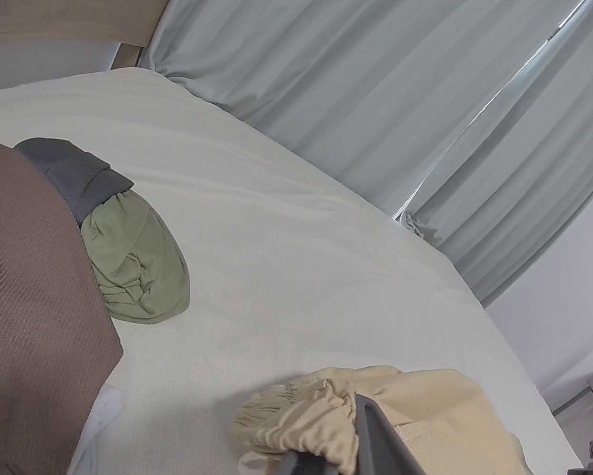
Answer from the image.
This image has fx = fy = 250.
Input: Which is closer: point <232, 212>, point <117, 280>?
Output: Point <117, 280>.
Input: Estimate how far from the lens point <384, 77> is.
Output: 0.94 m.
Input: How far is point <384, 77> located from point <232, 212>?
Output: 0.97 m.
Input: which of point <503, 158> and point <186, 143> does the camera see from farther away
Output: Point <503, 158>.
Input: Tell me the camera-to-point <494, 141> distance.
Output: 1.03 m.
